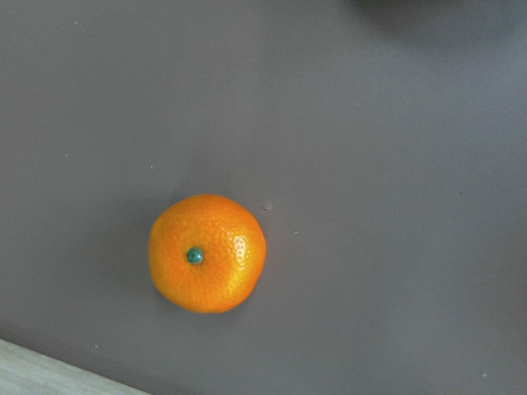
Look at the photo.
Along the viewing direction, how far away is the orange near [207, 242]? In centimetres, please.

21.3 centimetres

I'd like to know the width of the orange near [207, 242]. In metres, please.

0.070 metres

